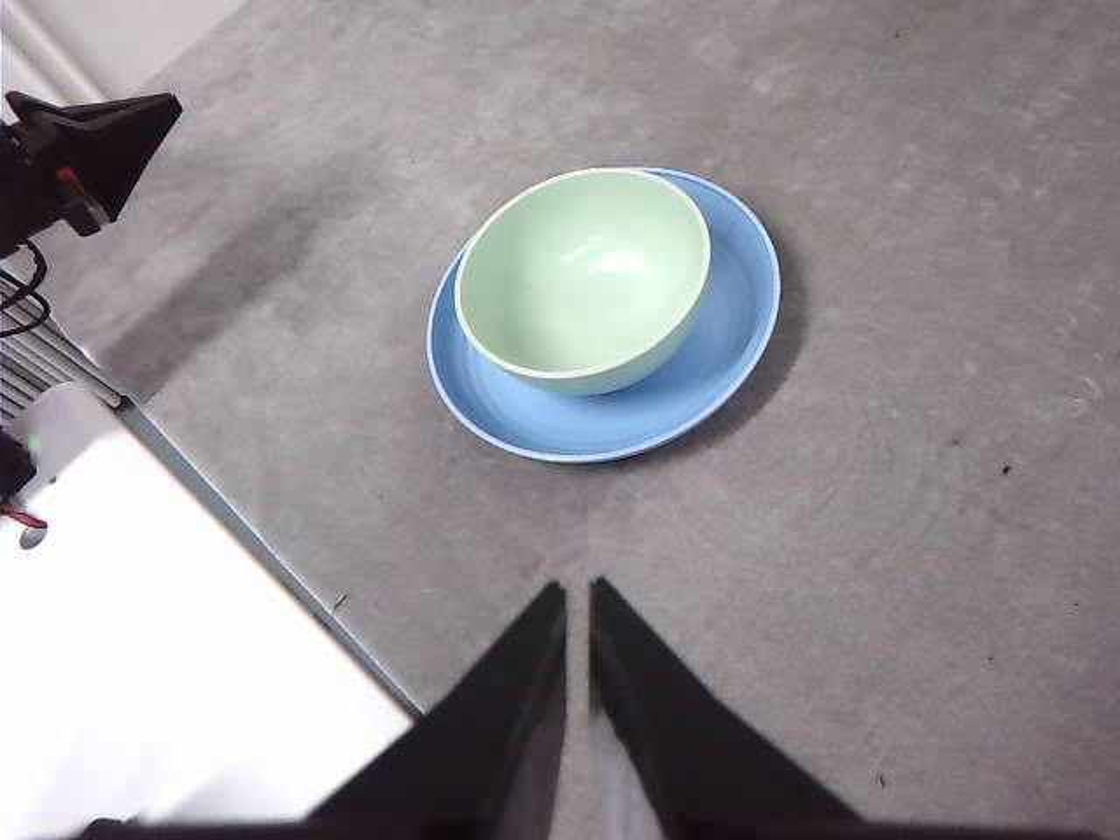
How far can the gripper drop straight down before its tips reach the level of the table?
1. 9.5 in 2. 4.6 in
1.
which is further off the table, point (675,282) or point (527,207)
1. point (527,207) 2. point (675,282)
1.
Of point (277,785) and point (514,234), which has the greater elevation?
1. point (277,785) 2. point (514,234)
2.
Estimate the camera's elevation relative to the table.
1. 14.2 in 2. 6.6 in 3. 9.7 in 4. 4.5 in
1.
